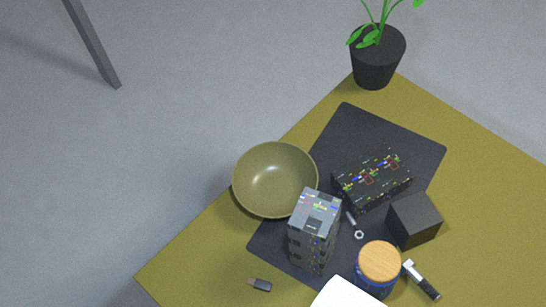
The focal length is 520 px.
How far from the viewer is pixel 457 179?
3.527 ft

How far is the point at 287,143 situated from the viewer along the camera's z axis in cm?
107.6

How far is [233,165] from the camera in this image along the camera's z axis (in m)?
2.085

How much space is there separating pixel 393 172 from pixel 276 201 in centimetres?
24.2

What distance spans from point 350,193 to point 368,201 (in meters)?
0.037

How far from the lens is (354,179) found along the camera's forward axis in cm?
103.0

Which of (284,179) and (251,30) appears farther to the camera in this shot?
(251,30)

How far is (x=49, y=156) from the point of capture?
7.076 feet

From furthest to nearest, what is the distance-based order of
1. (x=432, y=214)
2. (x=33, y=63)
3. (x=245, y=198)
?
(x=33, y=63)
(x=245, y=198)
(x=432, y=214)

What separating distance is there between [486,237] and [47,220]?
1630 millimetres

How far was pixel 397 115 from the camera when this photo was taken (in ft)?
3.818

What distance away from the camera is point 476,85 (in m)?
2.214

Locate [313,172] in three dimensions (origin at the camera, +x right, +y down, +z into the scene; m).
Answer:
(0.082, 0.039, 1.053)

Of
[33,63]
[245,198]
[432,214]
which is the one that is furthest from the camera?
[33,63]

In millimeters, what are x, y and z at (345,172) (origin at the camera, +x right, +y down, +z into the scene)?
(145, 38, 1039)

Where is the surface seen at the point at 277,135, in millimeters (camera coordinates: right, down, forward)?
(19, -74, 2145)

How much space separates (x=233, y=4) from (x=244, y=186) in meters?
1.678

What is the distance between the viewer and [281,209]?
105.6 cm

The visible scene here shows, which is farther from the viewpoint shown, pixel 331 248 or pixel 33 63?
pixel 33 63

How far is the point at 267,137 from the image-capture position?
214.3cm

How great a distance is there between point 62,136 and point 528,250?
185.2 cm

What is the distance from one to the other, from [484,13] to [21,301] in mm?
2284
